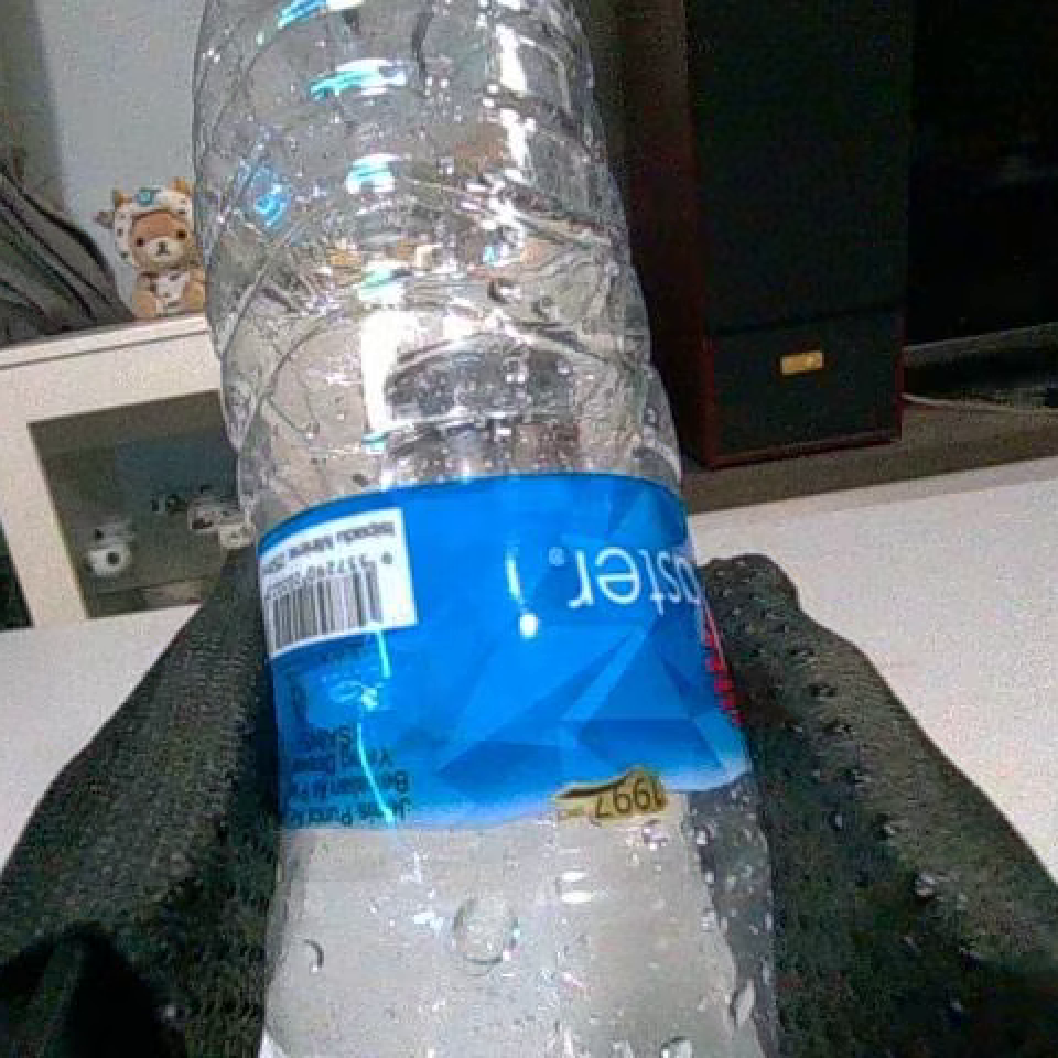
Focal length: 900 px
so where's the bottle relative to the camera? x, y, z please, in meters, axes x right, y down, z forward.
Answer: [0.007, 0.027, 0.068]
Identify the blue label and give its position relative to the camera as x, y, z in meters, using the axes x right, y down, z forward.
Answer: [0.005, 0.009, 0.068]
